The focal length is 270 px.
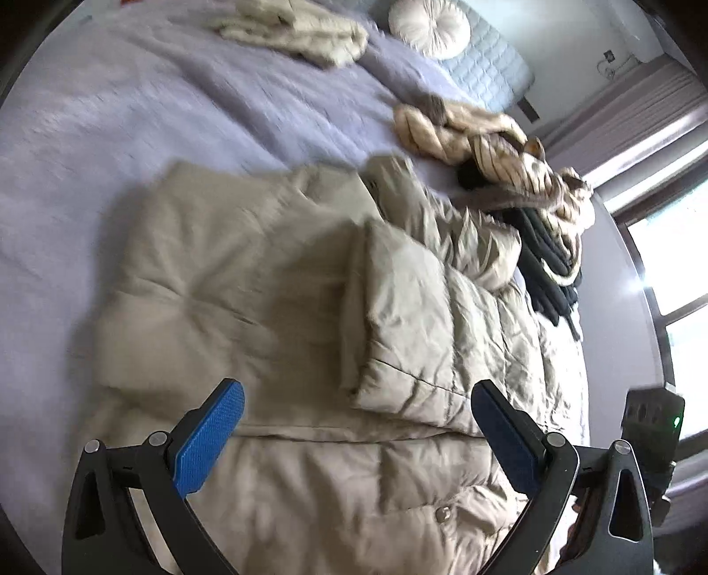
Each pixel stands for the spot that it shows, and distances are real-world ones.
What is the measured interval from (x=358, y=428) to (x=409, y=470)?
0.057 m

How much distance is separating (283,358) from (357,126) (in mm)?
378

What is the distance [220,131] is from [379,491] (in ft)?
1.178

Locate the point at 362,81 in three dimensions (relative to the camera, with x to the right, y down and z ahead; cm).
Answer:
(1.0, -52.1, 49.9)

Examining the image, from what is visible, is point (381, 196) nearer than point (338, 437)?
No

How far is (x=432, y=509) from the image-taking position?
0.531 ft

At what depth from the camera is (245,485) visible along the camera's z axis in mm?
114

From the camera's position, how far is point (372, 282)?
0.538 feet

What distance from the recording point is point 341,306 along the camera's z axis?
0.594 feet

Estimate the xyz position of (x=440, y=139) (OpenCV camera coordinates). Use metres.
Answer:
(0.157, -0.302, 0.437)

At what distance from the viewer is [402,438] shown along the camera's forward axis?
0.178 metres

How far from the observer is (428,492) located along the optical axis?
0.548 feet

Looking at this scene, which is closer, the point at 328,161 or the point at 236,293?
the point at 236,293

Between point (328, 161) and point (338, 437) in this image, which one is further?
point (328, 161)

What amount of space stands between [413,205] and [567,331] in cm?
65.1

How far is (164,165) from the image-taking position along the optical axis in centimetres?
17.3

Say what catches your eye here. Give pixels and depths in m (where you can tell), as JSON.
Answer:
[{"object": "cream knit garment", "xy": [301, 26]}, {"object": "lavender bed", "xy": [110, 132]}, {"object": "round white cushion", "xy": [429, 26]}, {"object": "window", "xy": [672, 274]}, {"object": "tan padded garment", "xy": [420, 317], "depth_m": 0.174}, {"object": "beige quilted coat", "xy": [275, 283], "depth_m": 0.169}]

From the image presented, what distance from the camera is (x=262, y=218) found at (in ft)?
0.581
